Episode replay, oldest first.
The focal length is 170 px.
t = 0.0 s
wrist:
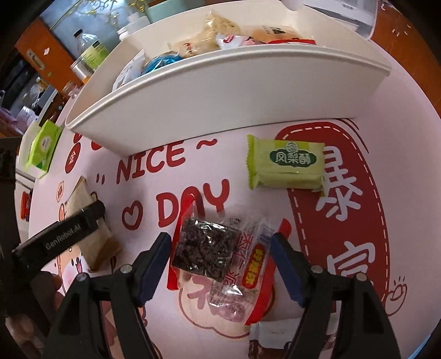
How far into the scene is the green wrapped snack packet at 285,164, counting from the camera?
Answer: ~12.1 cm
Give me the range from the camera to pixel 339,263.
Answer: ~10.3 cm
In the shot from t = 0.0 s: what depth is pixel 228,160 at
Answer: ~14.9 cm
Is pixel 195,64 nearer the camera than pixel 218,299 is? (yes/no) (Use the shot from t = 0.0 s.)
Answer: yes
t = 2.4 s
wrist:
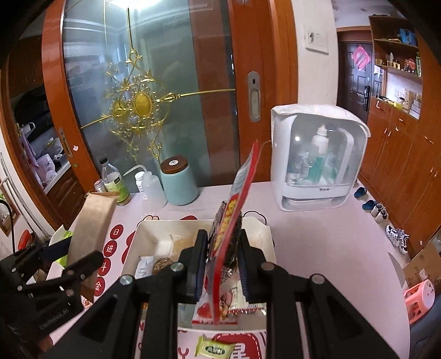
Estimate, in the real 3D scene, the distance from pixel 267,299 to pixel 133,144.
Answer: ~63.6 cm
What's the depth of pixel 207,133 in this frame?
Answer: ~54.2 cm
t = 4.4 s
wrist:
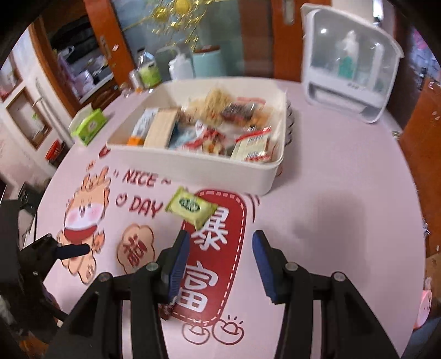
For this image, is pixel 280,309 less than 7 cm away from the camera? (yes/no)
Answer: no
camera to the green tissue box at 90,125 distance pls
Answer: ~42.8 cm
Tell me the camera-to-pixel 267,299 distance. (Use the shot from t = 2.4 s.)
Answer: ~6.1 cm
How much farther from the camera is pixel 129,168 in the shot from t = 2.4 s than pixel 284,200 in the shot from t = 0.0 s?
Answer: 48.3 cm
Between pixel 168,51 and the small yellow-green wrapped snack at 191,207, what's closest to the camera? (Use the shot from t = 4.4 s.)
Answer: the small yellow-green wrapped snack at 191,207
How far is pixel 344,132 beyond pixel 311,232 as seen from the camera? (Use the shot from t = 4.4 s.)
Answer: ~9.3 cm
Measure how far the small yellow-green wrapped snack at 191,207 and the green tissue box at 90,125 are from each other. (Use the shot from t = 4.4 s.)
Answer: ~52.1 cm
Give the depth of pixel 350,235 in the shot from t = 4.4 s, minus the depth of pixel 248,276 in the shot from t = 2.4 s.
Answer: 12.9 cm
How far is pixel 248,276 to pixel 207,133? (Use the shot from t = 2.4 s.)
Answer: ~52.7 cm
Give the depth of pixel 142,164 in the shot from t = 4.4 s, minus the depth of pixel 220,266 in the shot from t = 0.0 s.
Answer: 18.1 cm
